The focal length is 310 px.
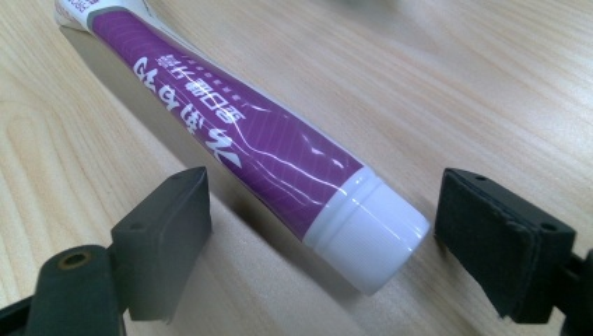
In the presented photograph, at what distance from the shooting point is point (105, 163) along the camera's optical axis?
0.387 feet

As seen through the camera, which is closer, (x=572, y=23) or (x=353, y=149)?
(x=353, y=149)

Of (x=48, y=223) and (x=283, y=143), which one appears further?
(x=48, y=223)

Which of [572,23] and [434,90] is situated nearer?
[434,90]

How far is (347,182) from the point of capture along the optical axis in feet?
0.263

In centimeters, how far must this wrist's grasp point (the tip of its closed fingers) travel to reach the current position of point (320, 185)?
3.2

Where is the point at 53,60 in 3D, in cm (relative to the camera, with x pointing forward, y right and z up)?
(14.5, -11.6, 5.1)

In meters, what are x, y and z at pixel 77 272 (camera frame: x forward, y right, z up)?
(0.055, -0.040, -0.019)

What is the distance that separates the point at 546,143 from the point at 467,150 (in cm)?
3.2

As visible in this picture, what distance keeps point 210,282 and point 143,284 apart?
43mm

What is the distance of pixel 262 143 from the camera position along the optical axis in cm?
8.7

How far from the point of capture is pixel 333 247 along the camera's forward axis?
3.18 inches

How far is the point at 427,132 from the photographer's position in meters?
0.123

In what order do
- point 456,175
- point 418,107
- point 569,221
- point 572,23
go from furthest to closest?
point 572,23 > point 418,107 > point 569,221 > point 456,175

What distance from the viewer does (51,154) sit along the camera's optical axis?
118 millimetres

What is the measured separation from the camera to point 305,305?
0.098 metres

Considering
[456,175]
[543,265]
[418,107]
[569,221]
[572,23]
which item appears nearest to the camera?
[543,265]

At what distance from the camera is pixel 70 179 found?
115mm

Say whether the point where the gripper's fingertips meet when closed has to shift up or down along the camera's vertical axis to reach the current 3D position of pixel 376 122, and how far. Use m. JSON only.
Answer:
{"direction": "up", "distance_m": 0.025}

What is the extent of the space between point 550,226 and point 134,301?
8.7 cm

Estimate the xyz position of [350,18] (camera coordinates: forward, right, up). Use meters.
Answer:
(0.159, 0.028, 0.078)

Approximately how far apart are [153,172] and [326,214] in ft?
0.236

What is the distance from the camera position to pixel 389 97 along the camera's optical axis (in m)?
0.133

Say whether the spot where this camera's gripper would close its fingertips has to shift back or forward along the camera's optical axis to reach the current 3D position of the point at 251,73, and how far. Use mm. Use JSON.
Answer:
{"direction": "forward", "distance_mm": 28}

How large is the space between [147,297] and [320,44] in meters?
0.131

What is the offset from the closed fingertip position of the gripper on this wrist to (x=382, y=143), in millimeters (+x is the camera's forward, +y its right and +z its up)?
(8, 25, 16)

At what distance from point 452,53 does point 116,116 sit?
6.12 inches
